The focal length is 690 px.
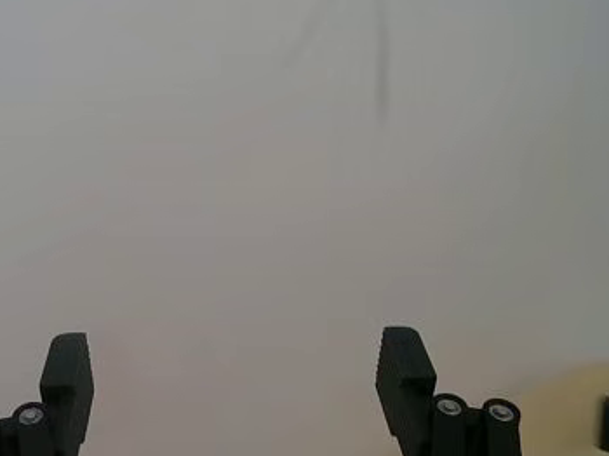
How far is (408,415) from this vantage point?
15.4cm

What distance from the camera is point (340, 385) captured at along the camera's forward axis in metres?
0.479

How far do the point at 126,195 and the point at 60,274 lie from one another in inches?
2.10

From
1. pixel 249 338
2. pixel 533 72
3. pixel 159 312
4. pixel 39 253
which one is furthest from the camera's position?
pixel 533 72

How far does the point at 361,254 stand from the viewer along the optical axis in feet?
1.560

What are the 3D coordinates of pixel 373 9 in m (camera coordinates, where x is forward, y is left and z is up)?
(0.434, -0.041, 0.133)

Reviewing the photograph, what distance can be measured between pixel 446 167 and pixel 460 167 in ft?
0.048

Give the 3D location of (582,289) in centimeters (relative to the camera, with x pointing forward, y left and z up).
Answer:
(65.0, -24.8, -5.7)

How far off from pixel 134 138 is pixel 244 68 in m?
0.076

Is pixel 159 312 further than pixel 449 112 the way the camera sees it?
No

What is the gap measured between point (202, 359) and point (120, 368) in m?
0.054

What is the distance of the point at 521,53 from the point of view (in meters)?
0.533

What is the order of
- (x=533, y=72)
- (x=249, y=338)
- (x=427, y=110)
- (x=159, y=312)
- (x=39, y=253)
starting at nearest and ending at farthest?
(x=39, y=253), (x=159, y=312), (x=249, y=338), (x=427, y=110), (x=533, y=72)

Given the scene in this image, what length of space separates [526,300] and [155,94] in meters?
0.386

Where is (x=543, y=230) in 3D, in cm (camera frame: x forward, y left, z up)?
(59.6, -19.6, -0.3)

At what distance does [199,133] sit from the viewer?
0.372 meters

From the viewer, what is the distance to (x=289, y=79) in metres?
0.402

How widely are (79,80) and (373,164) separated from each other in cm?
20.7

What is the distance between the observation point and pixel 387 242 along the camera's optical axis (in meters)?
0.487

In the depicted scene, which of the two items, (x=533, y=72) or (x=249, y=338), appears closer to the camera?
(x=249, y=338)

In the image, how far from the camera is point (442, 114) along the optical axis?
0.490 metres

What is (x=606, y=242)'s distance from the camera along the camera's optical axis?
0.657 meters

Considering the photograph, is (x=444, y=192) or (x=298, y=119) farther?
(x=444, y=192)
